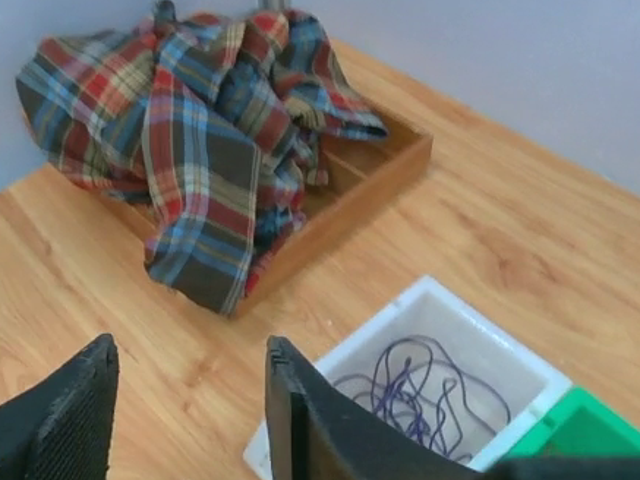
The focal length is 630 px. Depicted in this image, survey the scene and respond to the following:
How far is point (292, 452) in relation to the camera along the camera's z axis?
9.3 cm

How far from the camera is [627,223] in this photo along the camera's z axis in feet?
2.031

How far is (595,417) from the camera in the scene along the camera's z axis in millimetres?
409

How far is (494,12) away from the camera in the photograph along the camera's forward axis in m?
0.643

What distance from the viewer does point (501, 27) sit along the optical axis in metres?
0.648

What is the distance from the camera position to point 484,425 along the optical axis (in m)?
0.481

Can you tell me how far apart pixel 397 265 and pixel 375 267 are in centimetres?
1.9

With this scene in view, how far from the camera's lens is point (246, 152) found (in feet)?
1.673

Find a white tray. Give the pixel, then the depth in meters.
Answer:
(497,338), 0.443 meters

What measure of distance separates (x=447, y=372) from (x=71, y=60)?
15.93 inches

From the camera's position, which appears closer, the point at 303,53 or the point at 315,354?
the point at 315,354

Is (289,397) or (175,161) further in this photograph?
(175,161)

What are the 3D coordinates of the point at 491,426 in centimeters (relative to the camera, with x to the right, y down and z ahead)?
(12.4, 13.8, 48.0)

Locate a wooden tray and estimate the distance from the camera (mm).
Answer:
[387,164], 593 mm

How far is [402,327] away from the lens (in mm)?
472

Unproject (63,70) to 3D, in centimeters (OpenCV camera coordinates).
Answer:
(-22.0, -14.6, 52.0)

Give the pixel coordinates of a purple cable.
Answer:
(402,398)

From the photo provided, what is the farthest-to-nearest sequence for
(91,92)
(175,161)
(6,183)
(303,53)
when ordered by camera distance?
(6,183) > (303,53) > (91,92) > (175,161)

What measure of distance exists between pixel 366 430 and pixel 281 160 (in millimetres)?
472

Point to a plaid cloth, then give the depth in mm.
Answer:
(204, 144), 485 mm

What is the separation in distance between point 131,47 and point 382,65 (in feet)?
1.142
